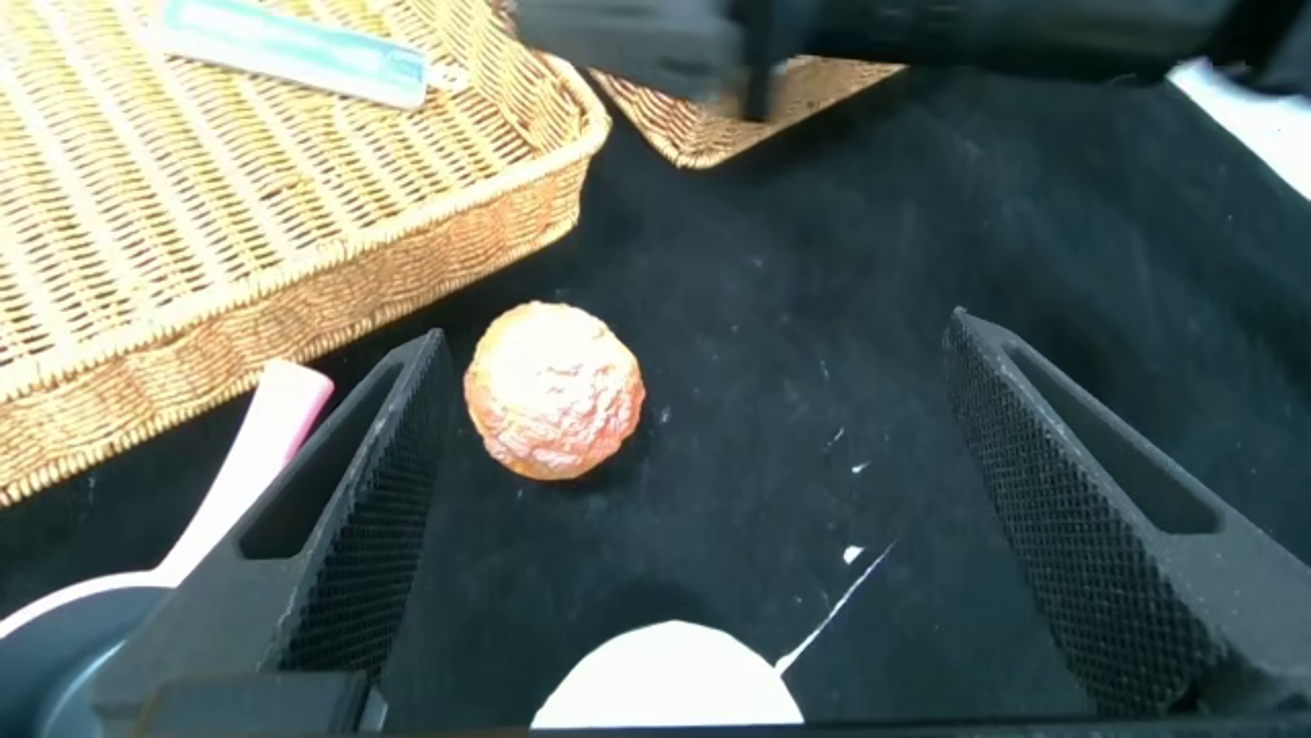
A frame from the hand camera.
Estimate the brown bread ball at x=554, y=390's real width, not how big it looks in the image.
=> Around 2.8 in
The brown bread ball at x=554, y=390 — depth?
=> Around 10.0 in
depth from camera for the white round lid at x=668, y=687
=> Around 9.0 in
